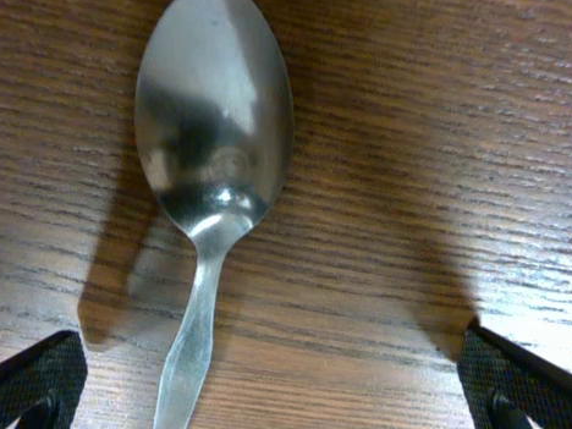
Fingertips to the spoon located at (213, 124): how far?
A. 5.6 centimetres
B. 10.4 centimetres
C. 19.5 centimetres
A.
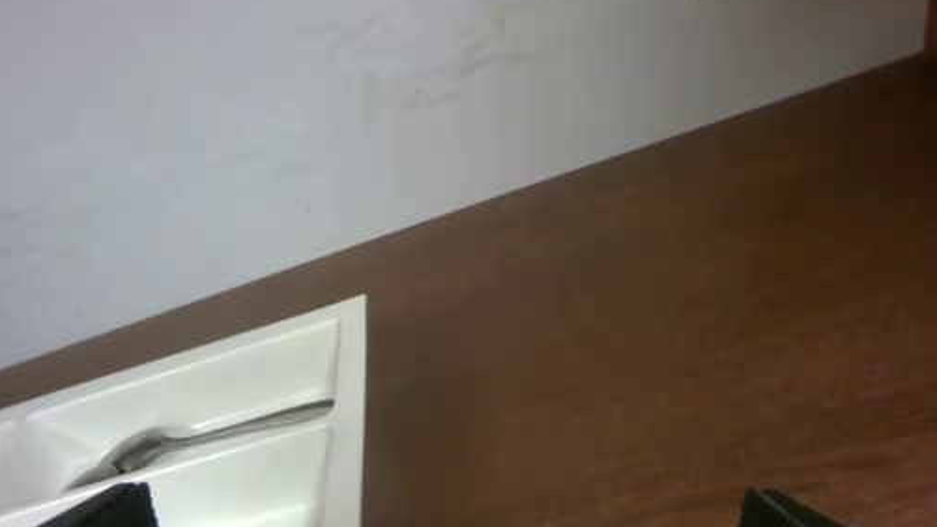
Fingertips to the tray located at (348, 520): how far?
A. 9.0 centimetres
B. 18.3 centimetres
B.
